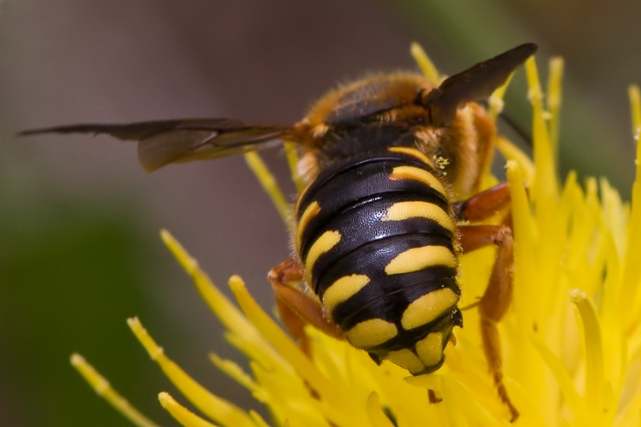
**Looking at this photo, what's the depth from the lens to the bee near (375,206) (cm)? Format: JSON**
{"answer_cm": 3.4}

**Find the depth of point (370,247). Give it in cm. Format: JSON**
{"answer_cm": 3.3}

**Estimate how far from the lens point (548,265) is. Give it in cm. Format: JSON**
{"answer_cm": 4.2}

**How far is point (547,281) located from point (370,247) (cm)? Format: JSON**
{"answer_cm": 1.1}

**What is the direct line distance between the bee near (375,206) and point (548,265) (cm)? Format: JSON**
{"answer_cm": 1.1}

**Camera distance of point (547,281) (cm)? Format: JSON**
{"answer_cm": 4.2}

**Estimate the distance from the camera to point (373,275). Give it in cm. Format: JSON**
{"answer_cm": 3.2}

